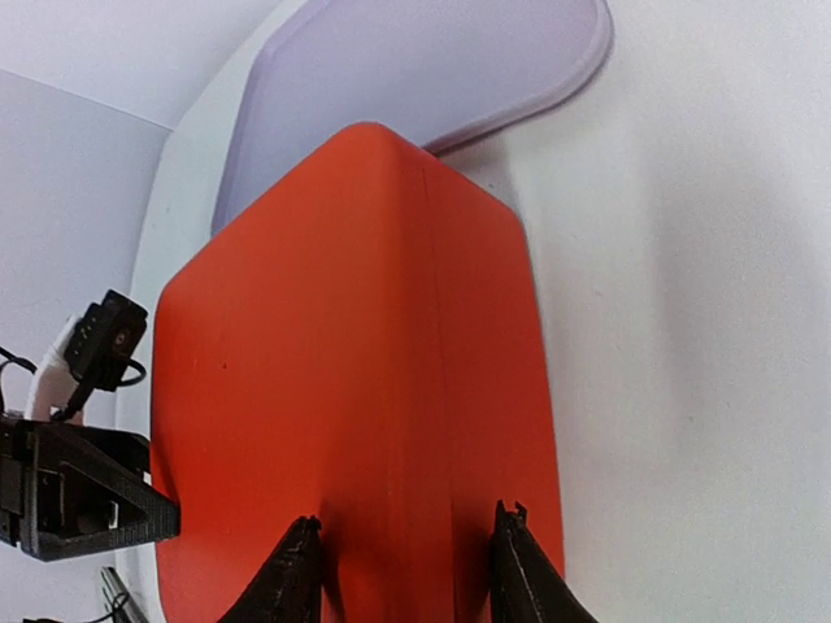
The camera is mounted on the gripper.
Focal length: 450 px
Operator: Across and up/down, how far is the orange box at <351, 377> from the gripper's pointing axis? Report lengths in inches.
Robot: 0.4 inches left, 1.3 inches up
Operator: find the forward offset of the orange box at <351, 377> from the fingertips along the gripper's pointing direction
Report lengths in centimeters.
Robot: 1.9 centimeters
